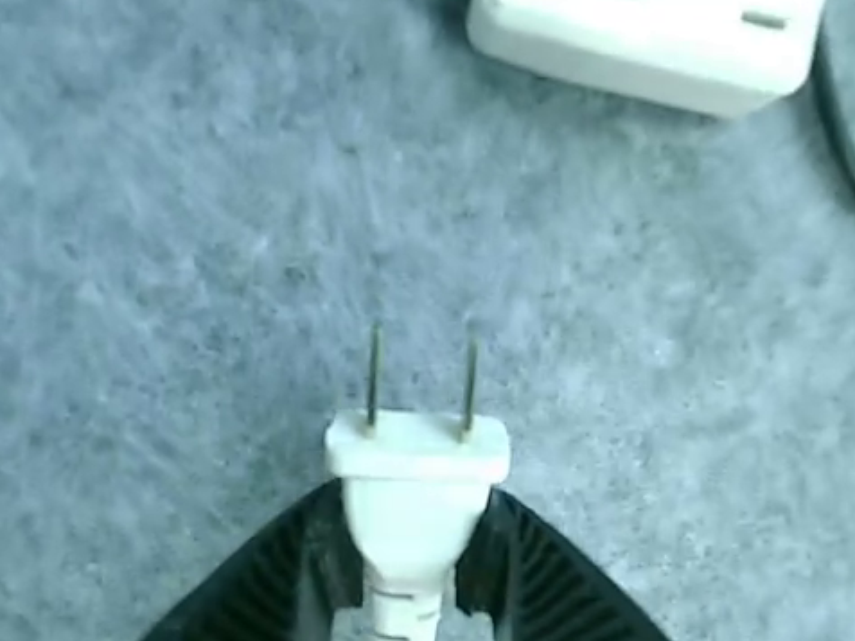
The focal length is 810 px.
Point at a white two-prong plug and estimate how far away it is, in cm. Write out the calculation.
Pixel: (419, 473)
Endpoints: (334, 474), (473, 530)
Apparent size = sqrt((473 - 334)^2 + (530 - 474)^2) = 150 px
Actual size: about 2.1 cm
Distance from the camera = focal length * actual size / apparent size = 810 * 2.1 / 150 = 11.3 cm
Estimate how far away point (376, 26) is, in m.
0.128
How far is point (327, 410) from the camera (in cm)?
14.4
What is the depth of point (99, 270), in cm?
13.5
